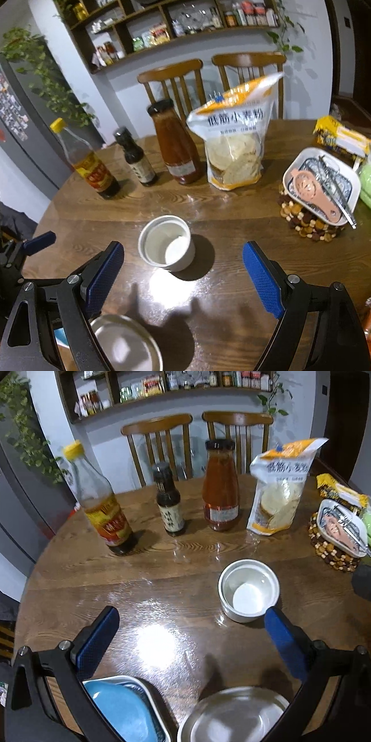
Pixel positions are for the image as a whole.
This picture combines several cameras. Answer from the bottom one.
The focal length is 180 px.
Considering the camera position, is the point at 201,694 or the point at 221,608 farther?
the point at 221,608

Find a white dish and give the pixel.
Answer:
(153, 701)

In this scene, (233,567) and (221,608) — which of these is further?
(221,608)

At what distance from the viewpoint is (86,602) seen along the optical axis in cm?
30.0

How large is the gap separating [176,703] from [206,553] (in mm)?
263

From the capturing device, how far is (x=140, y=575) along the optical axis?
32.0 cm

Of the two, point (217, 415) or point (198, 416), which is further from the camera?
point (198, 416)

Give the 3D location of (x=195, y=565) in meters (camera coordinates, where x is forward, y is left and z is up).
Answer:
(0.316, -0.018, -0.016)

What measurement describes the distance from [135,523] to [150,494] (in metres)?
0.117

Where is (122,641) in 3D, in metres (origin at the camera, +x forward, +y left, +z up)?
(0.249, 0.105, -0.139)

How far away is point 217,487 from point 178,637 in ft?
0.812

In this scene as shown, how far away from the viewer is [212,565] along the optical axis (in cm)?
31.2

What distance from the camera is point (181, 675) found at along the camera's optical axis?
0.209 metres

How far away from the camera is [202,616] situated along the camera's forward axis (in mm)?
259

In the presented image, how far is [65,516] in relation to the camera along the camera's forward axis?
1.101 meters

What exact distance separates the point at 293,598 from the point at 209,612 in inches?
5.78

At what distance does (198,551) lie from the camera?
33.4 cm

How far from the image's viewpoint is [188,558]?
32.8 centimetres
